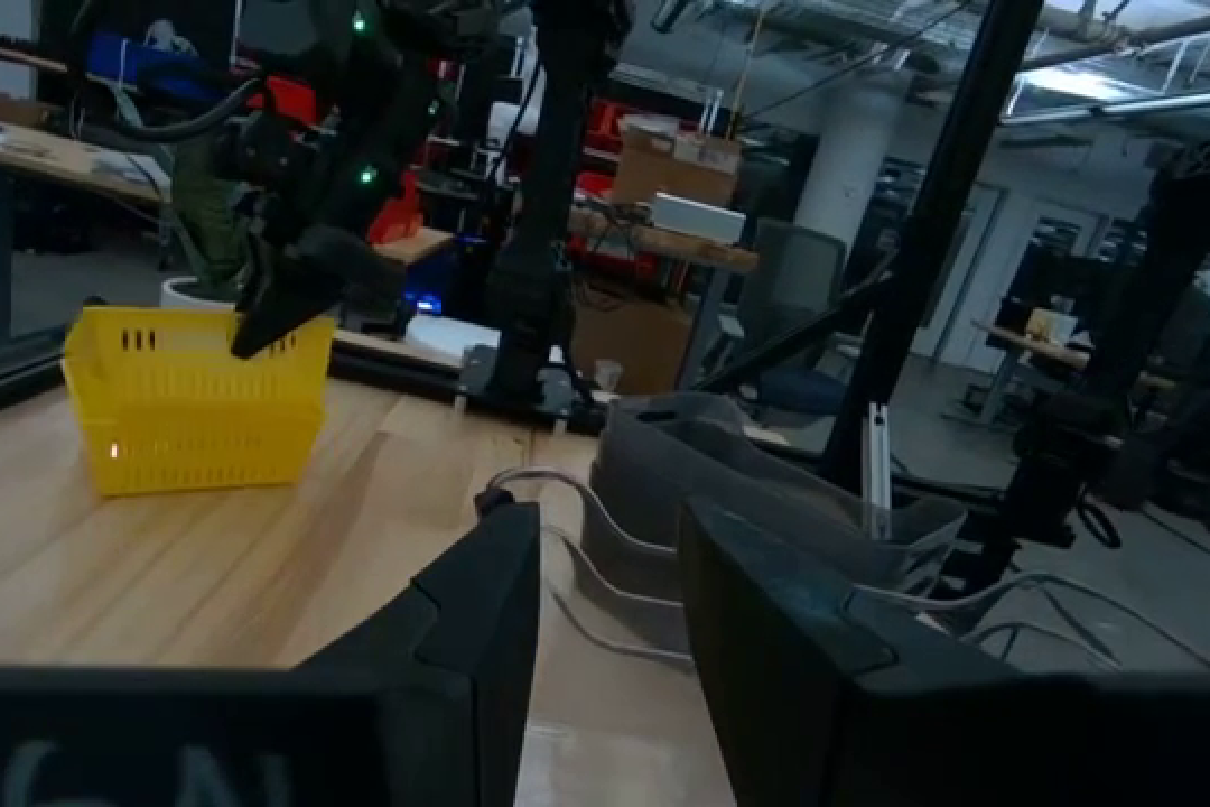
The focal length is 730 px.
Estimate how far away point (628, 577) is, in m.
0.470
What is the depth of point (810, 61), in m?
4.862
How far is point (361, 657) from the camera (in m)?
0.061
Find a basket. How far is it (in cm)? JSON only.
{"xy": [202, 418], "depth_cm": 47.7}
